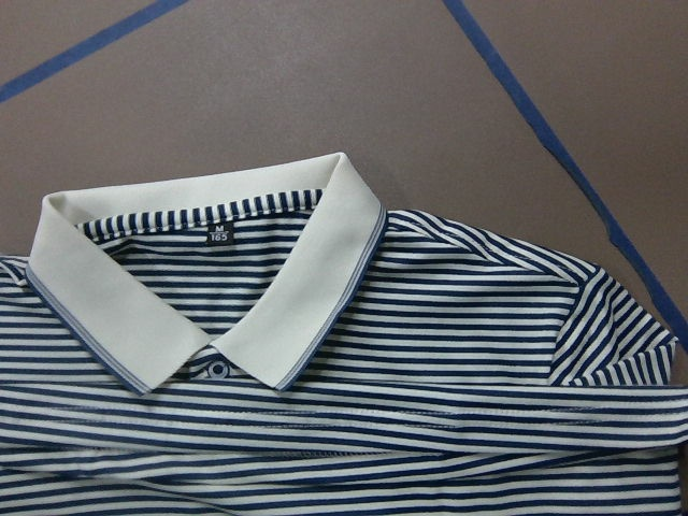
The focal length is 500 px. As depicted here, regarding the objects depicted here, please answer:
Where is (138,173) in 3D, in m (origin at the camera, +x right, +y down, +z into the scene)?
(-0.118, -0.047, 0.283)

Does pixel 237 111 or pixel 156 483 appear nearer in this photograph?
pixel 156 483

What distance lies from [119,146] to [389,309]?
179 millimetres

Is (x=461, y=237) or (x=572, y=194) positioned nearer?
(x=461, y=237)

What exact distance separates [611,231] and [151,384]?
0.262 m

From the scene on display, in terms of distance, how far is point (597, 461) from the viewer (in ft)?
0.809

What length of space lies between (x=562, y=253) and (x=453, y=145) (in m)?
0.086

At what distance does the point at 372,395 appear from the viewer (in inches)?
9.63

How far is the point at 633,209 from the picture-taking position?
28.5cm

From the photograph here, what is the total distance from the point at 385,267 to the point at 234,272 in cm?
7.9

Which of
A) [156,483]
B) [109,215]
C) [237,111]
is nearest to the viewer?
[156,483]

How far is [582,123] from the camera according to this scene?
0.960 feet

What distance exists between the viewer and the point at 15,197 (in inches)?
10.97

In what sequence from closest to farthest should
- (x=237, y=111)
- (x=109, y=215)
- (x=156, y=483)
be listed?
(x=156, y=483) → (x=109, y=215) → (x=237, y=111)

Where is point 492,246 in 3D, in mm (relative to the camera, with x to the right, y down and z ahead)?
(79, -5, 265)

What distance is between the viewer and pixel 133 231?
26.3 centimetres

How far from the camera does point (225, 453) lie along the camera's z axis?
241 millimetres

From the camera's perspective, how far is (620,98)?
296 millimetres

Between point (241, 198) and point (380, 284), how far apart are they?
0.286 feet

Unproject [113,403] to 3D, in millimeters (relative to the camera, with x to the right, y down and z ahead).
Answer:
(-115, 73, 246)

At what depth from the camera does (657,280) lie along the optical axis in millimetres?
278

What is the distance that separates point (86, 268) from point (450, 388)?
0.195 metres

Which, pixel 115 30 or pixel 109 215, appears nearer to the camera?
pixel 109 215
